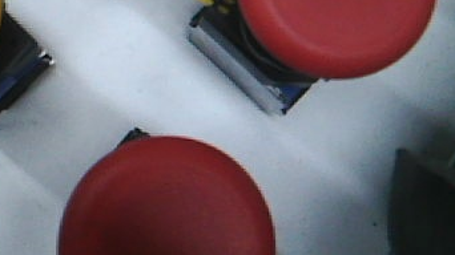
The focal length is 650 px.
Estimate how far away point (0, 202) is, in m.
0.18
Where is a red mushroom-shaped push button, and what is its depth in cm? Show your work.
Pixel: (166, 234)
Edge pixels: (59, 249), (274, 249)
Apparent size = 274 - 59 = 215 px
True size ≈ 3.8 cm
Depth = focal length · true size / apparent size = 650 · 3.8 / 215 = 11.5 cm
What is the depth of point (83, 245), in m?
0.11
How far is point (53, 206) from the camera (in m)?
0.18
